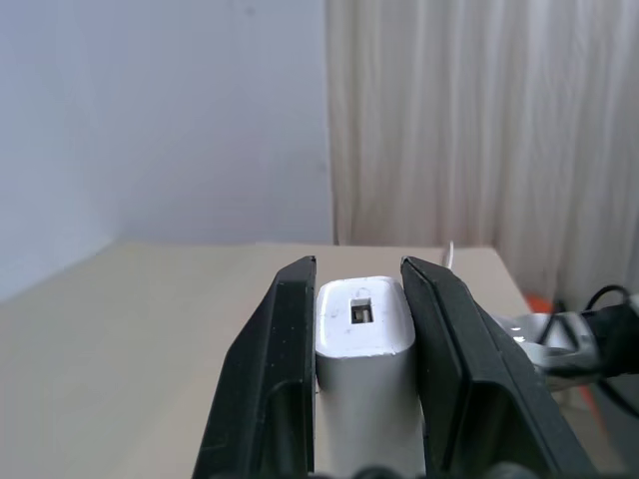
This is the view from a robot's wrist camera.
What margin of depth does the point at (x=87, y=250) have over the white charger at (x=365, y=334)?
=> 72.8cm
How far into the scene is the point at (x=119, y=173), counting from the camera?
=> 85.2cm
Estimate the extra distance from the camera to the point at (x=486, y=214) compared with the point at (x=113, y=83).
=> 54.0cm
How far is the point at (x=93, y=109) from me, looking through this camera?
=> 79.4cm
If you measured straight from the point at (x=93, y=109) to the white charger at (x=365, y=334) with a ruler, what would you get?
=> 90.4cm
